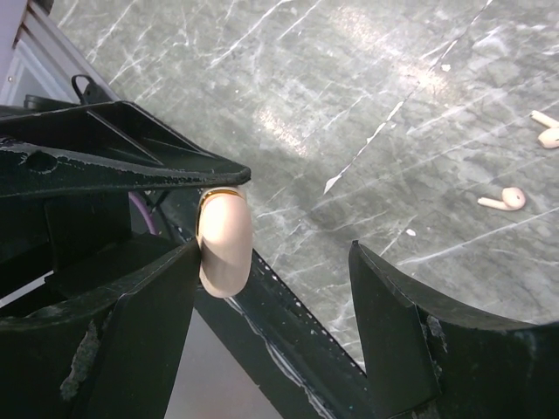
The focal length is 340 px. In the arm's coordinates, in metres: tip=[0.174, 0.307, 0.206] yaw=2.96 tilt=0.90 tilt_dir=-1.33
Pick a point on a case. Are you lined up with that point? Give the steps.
Case: pixel (224, 240)
Going straight down, the gripper lands at: (378, 212)
Offset right in the picture ≈ -0.017 m
Offset up in the picture ≈ 0.005 m (as if seen from straight overhead; perspective puts the point's pixel below the landing spot)
Picture right, in the arm's axes = (cos(yaw), sin(yaw)) = (cos(2.96), sin(2.96)) = (-0.984, 0.181)
Picture up, in the arm's axes = (-sin(yaw), cos(yaw)) = (-0.181, -0.984)
Move = offset right * picture right + offset up * picture up = -0.017 * (-0.984, 0.181) + 0.005 * (-0.181, -0.984) = (0.016, -0.008) m
Goal = tip + move = (0.174, 0.307) + (0.016, -0.008) = (0.190, 0.299) m
Distance to move = sqrt(0.016^2 + (-0.008)^2) = 0.018 m
Lined up (within 0.02 m)? 0.018 < 0.02, so yes
